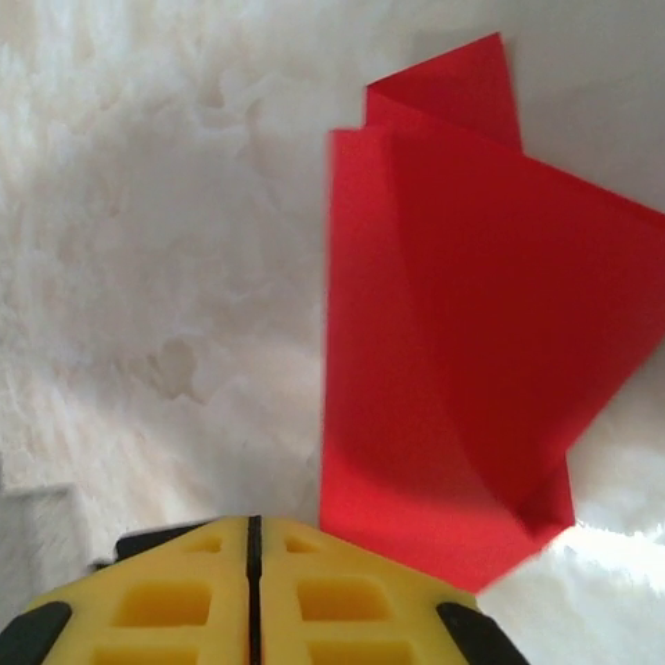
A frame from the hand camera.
Relative to my fingers, the red paper seen at (x=500, y=290) is on my right.
Seen from the camera, the red paper seen at (x=500, y=290) lies at a depth of eleven centimetres.
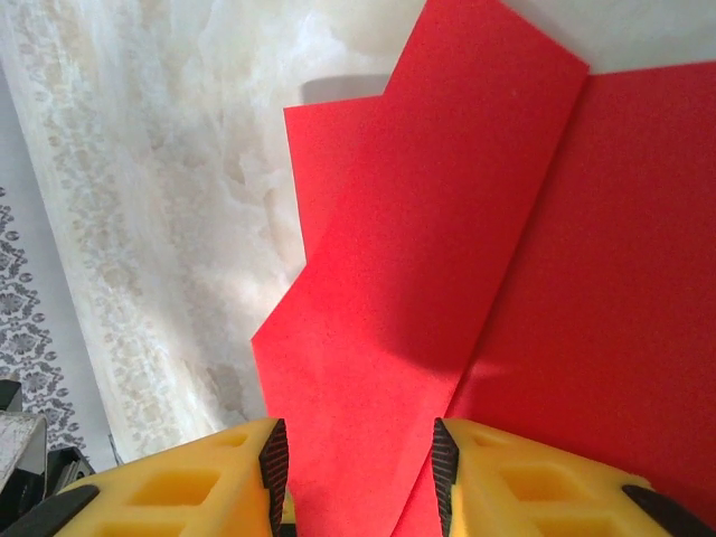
Seen from the camera, the red paper seen at (x=378, y=321) lies at a depth of ten centimetres.
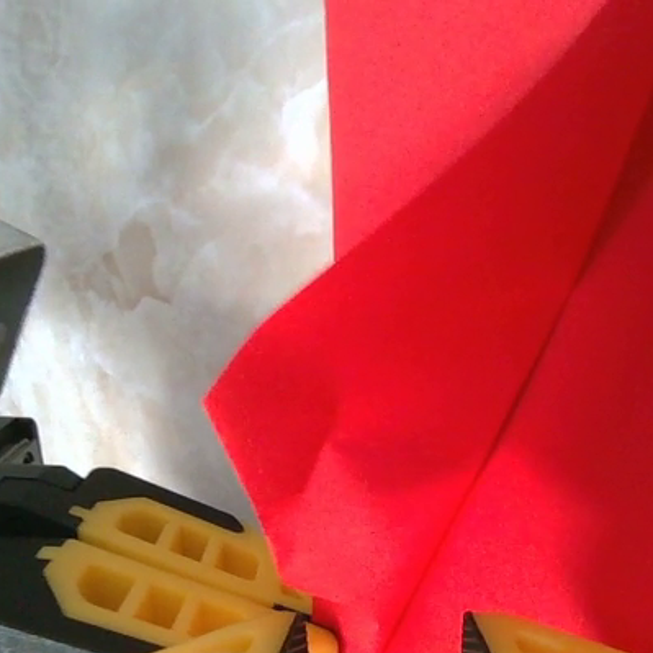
Seen from the camera, the red paper seen at (x=580, y=391) lies at a depth of ten centimetres.
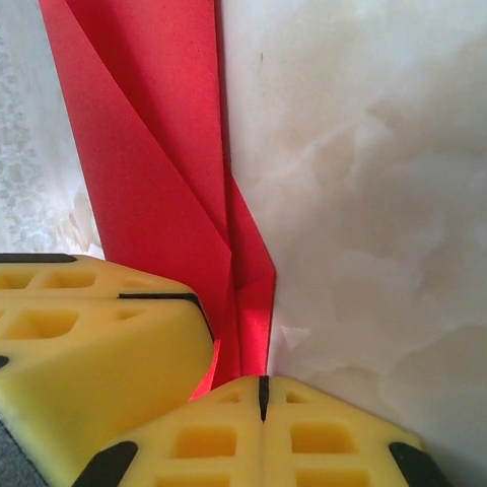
Seen from the camera, the red paper seen at (x=137, y=60) lies at a depth of nine centimetres.
